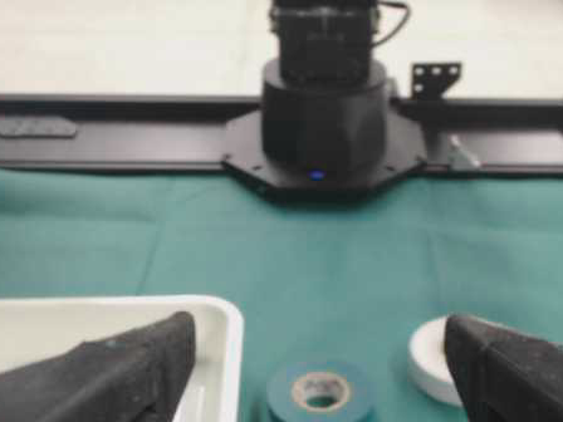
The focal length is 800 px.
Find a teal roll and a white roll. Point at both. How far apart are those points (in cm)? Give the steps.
Teal roll: pixel (319, 401), depth ≈ 53.7 cm
White roll: pixel (429, 367), depth ≈ 54.5 cm
Gap across the image ≈ 7.8 cm
Depth gap = 54.5 − 53.7 = 0.8 cm
Total distance = √(gap across the image² + depth gap²) = √(7.8² + 0.8²) = 7.8 cm
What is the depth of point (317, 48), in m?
0.724
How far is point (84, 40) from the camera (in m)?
3.071
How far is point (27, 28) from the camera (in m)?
3.197
